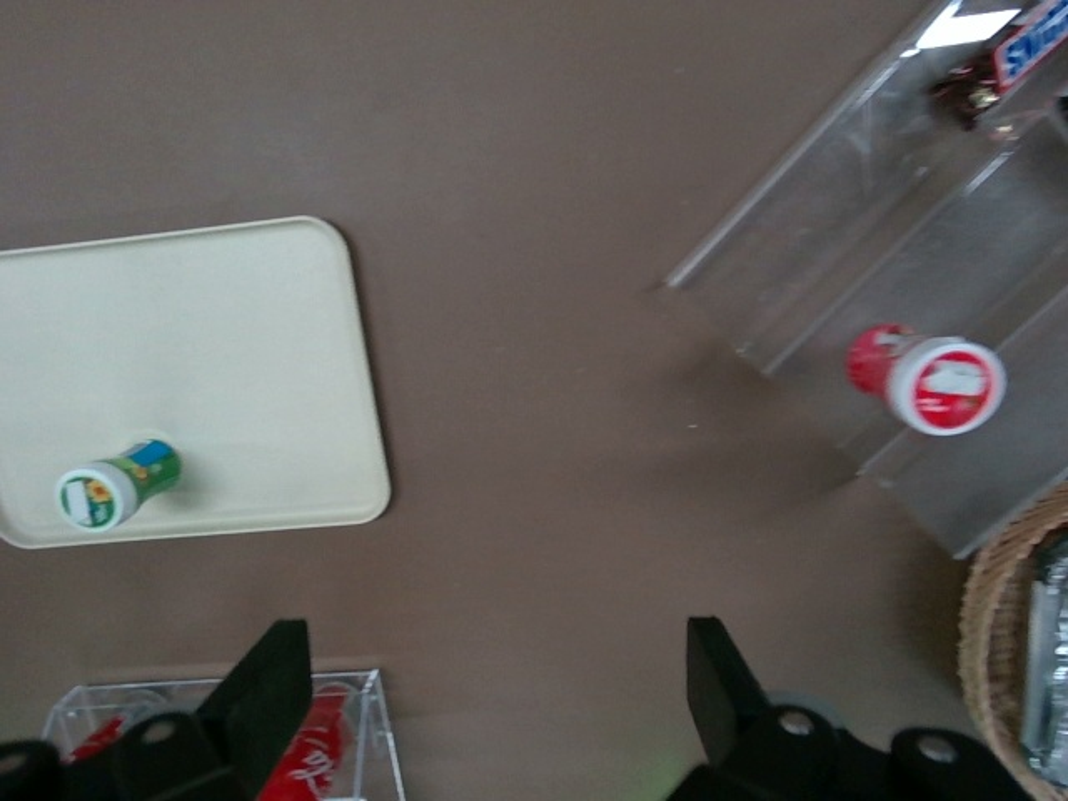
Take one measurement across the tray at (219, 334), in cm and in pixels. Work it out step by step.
Actual size ≈ 27.3 cm
Edges: (175, 233), (198, 535)
Size in pixels = √((198 - 175)² + (535 - 233)²) = 303 px
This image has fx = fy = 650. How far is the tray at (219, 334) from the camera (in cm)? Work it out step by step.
Depth = focal length · actual size / size in pixels = 650 · 27.3 / 303 = 58.6 cm
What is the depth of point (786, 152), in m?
0.485
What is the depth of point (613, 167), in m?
0.495
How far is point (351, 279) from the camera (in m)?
0.526
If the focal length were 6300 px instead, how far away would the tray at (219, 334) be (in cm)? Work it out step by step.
Depth = focal length · actual size / size in pixels = 6300 · 27.3 / 303 = 567.6 cm
